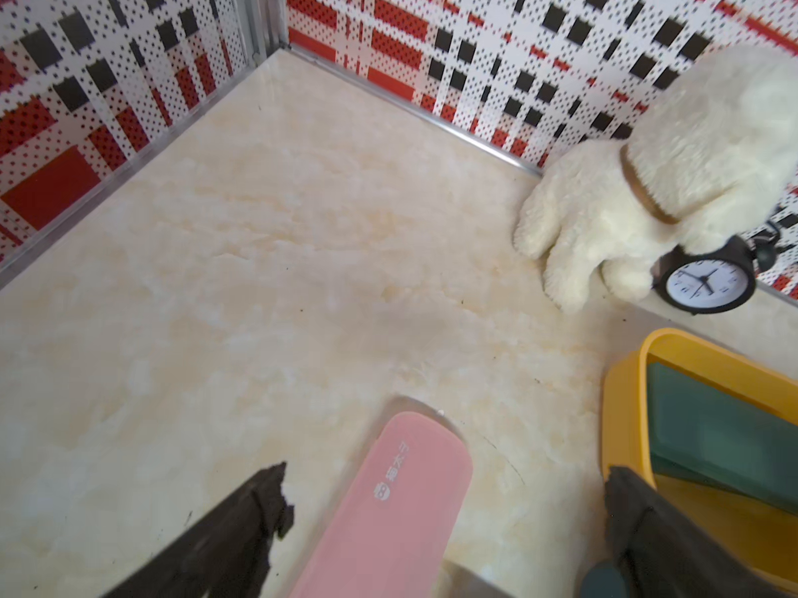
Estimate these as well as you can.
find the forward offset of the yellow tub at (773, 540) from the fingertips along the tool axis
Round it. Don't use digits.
Twelve centimetres

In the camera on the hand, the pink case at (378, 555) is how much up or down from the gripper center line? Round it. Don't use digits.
Sixteen centimetres down

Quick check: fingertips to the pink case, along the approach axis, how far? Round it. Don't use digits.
Seven centimetres

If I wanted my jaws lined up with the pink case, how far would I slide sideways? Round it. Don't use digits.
Four centimetres to the left

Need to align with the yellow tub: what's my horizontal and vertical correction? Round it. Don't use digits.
Thirty centimetres to the right / twenty-four centimetres down

